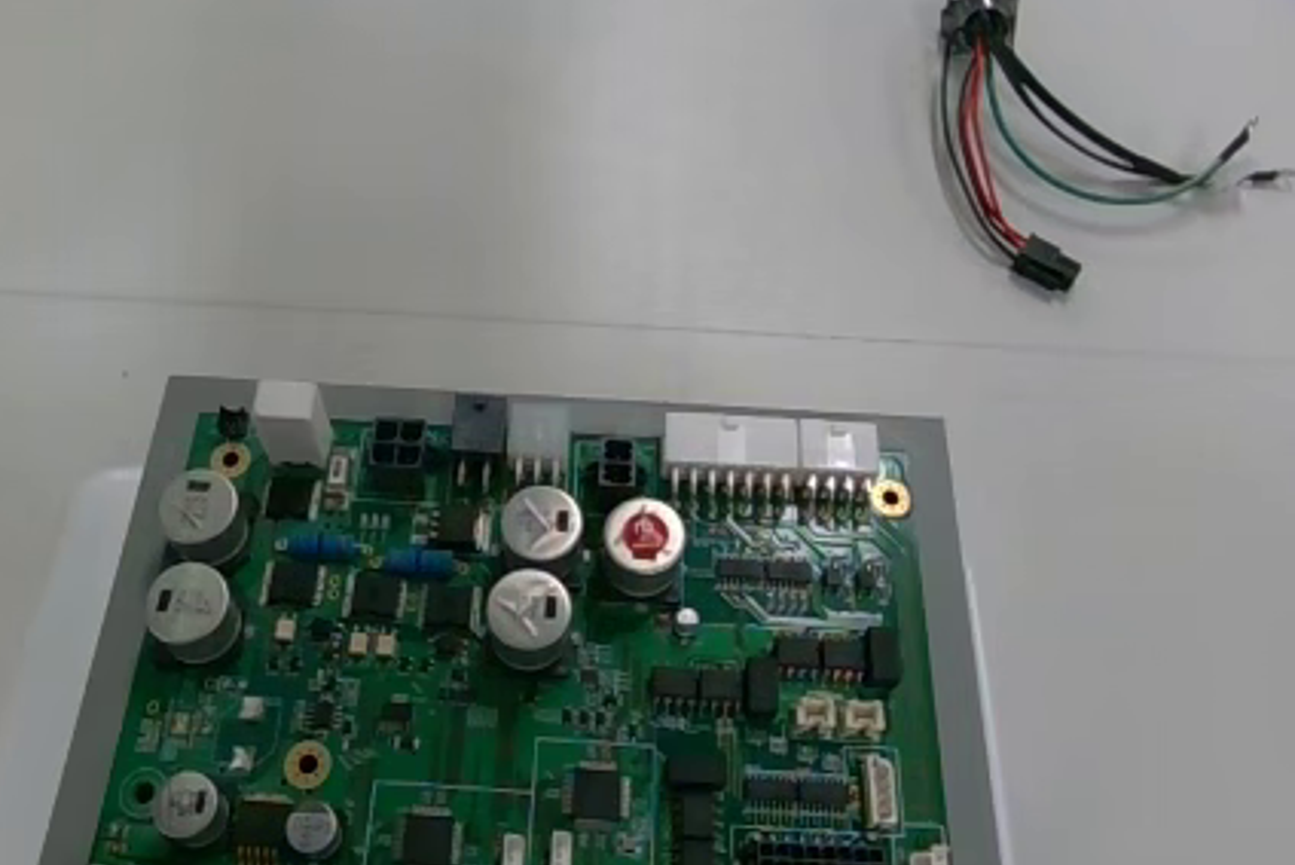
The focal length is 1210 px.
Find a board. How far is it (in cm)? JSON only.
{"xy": [731, 839], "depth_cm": 24.0}
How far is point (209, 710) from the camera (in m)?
0.26
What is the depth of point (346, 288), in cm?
48.7
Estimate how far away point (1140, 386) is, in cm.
46.3
